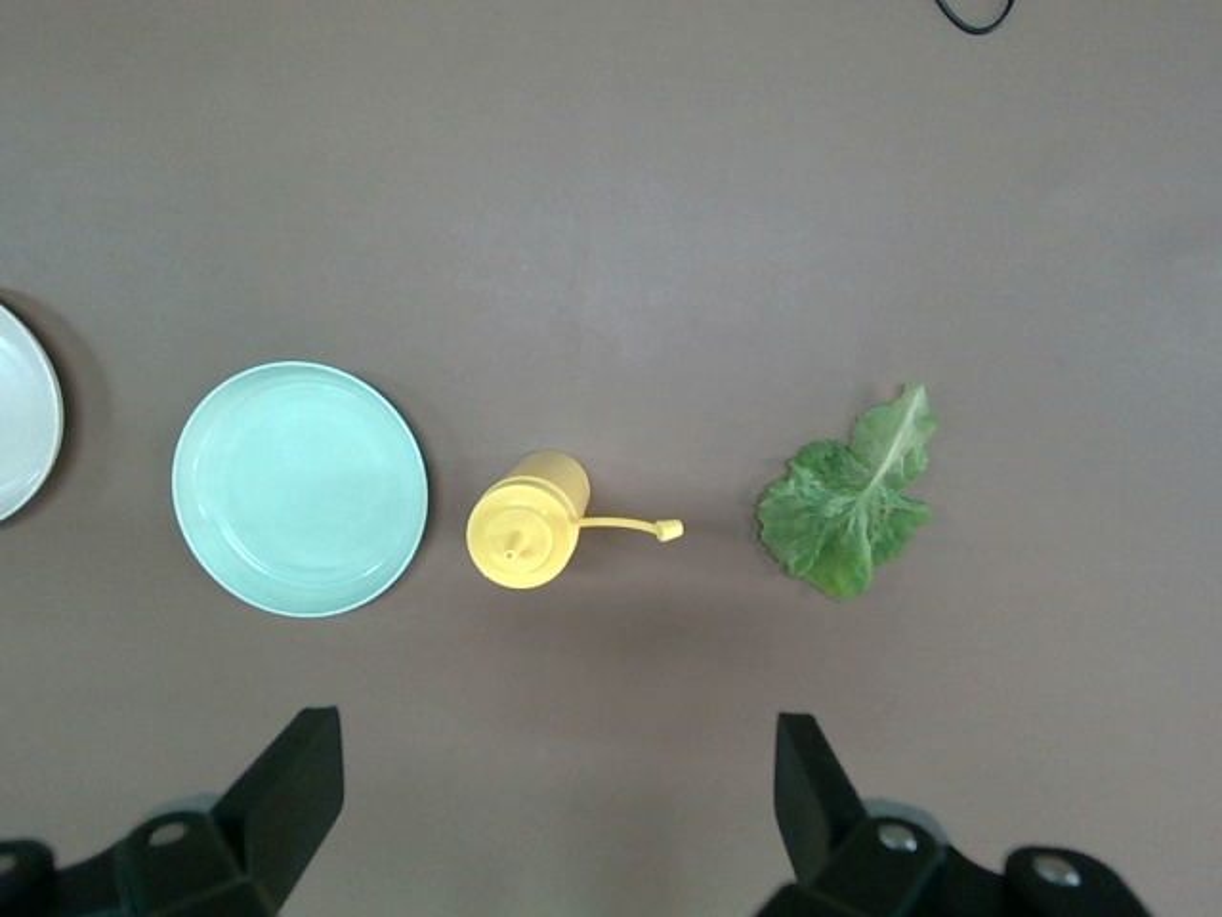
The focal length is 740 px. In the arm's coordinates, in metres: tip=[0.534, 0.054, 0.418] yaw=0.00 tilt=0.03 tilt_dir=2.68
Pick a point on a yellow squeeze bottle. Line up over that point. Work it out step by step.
Yellow squeeze bottle: at (524, 524)
Going straight down, the gripper lands at: (607, 514)
Gap right in the picture ≈ -0.045 m
Gap up in the picture ≈ 0.001 m
Picture right, in the arm's axes = (cos(yaw), sin(yaw)) = (cos(0.00), sin(0.00)) = (1.000, 0.000)
Picture up, in the arm's axes = (-sin(yaw), cos(yaw)) = (0.000, 1.000)
Move = gap right * picture right + gap up * picture up = -0.045 * (1.000, 0.000) + 0.001 * (0.000, 1.000) = (-0.045, 0.001) m
New position = tip + move = (0.534, 0.054) + (-0.045, 0.001) = (0.489, 0.055) m
Distance to move = sqrt((-0.045)^2 + 0.001^2) = 0.045 m
Already lined up (within 0.02 m)? 0.045 >= 0.02, so no
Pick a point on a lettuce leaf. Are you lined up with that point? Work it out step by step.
Lettuce leaf: at (837, 516)
Going straight down, the gripper lands at: (607, 514)
Gap right in the picture ≈ 0.171 m
Gap up in the picture ≈ -0.024 m
Picture right, in the arm's axes = (cos(yaw), sin(yaw)) = (cos(0.00), sin(0.00)) = (1.000, 0.000)
Picture up, in the arm's axes = (-sin(yaw), cos(yaw)) = (0.000, 1.000)
Move = gap right * picture right + gap up * picture up = 0.171 * (1.000, 0.000) + (-0.024) * (0.000, 1.000) = (0.171, -0.024) m
New position = tip + move = (0.534, 0.054) + (0.171, -0.024) = (0.705, 0.030) m
Distance to move = sqrt(0.171^2 + (-0.024)^2) = 0.173 m
Lined up (within 0.02 m)? 0.173 >= 0.02, so no
